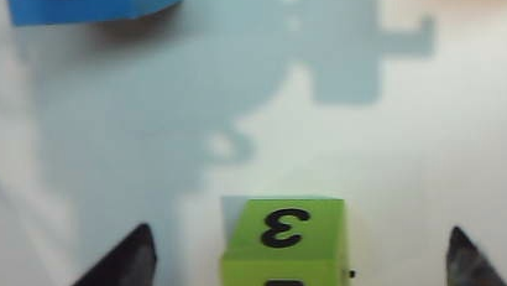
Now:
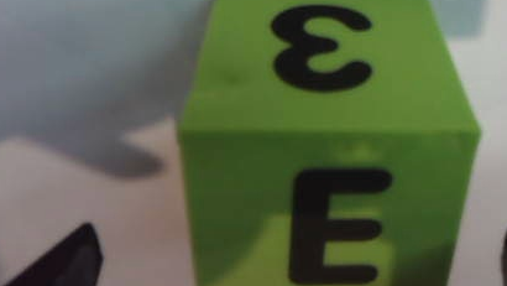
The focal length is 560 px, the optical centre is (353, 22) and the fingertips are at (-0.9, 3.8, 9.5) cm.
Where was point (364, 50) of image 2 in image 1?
[301, 229]
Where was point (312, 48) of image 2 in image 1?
[279, 229]
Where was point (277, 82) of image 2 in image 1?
[260, 244]
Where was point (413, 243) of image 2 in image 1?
out of view
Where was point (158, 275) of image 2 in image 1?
out of view
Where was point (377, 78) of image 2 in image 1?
[303, 241]
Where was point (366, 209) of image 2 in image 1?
out of view
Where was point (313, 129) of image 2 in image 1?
[269, 262]
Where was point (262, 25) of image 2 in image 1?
[261, 219]
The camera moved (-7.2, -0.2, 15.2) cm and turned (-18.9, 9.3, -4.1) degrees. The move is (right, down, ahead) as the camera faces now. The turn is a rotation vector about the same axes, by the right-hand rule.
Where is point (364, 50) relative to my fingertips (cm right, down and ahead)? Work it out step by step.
Same point in image 1: (301, 229)
Lens distortion: small
With the camera's turn undone = (301, 229) rotated by (18.9, -9.3, 4.1) degrees = (205, 31)
Shift in x = 205 - 364 = -159 px
Pixels from centre = 205 - 353 = -148 px
Depth = (focal length * move right - pixels from centre * move ahead) / shift = (560 * (-7.2) - (-148) * 15.2) / (-159) = (-4032 - (-2249.6)) / (-159) = -1782.4 / (-159) = 11.2 cm
Right of the camera = (x - centre x) * depth / focal length = (364 - 353) * 11.2 / 560 = 0.2 cm
Down from the camera = (y - centre y) * depth / focal length = (50 - 22) * 11.2 / 560 = 0.6 cm
Offset = (right, down, depth) - fingertips = (0.2, 0.6, 11.2) - (-0.9, 3.8, 9.5) = (1.1, -3.2, 1.7) cm
Would closing now pinch that exact spot? no
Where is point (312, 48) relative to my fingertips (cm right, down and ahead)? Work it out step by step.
Same point in image 1: (279, 229)
Lens distortion: small
With the camera's turn undone = (279, 229) rotated by (18.9, -9.3, 4.1) degrees = (183, 30)
Shift in x = 183 - 312 = -129 px
Pixels from centre = 183 - 353 = -170 px
Depth = (focal length * move right - pixels from centre * move ahead) / shift = (560 * (-7.2) - (-170) * 15.2) / (-129) = (-4032 - (-2584)) / (-129) = -1448 / (-129) = 11.2 cm
Right of the camera = (x - centre x) * depth / focal length = (312 - 353) * 11.2 / 560 = -0.8 cm
Down from the camera = (y - centre y) * depth / focal length = (48 - 22) * 11.2 / 560 = 0.5 cm
Offset = (right, down, depth) - fingertips = (-0.8, 0.5, 11.2) - (-0.9, 3.8, 9.5) = (0.1, -3.3, 1.7) cm
Would closing now pinch that exact spot? no
